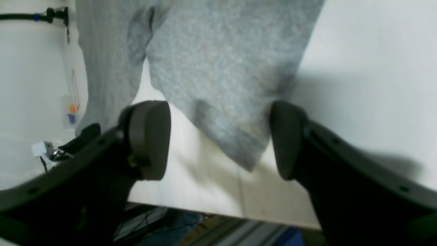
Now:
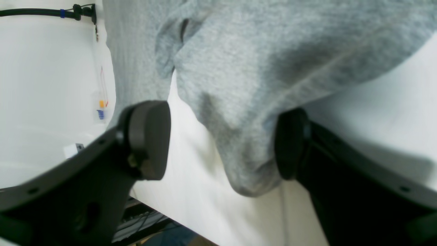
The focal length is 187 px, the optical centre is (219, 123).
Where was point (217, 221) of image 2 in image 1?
[185, 182]
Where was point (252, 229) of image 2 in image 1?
[211, 175]
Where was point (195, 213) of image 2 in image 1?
[166, 184]
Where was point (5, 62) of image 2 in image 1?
out of view
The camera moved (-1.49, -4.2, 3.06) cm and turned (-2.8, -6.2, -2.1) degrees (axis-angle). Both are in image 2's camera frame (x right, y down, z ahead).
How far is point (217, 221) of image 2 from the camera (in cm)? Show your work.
Match in image 1: (185, 182)
Lens distortion: small
Without the rotation = (185, 182) rotated by (2.8, 6.2, 2.1) degrees = (204, 170)
Disparity in y = 170 - 221 = -51 px
Pixels from centre = 170 - 123 = 47 px
Depth = (focal length · move down - pixels from centre · move ahead) / disparity = (187 · (-4.2) - 47 · 3.06) / (-51) = (-785.4 - 143.82) / (-51) = -929.22 / (-51) = 18.2 cm
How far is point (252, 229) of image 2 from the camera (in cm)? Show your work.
Match in image 1: (211, 175)
Lens distortion: small
Without the rotation = (211, 175) rotated by (2.8, 6.2, 2.1) degrees = (230, 165)
Disparity in y = 165 - 229 = -64 px
Pixels from centre = 165 - 123 = 42 px
Depth = (focal length · move down - pixels from centre · move ahead) / disparity = (187 · (-4.2) - 42 · 3.06) / (-64) = (-785.4 - 128.52) / (-64) = -913.92 / (-64) = 14.3 cm
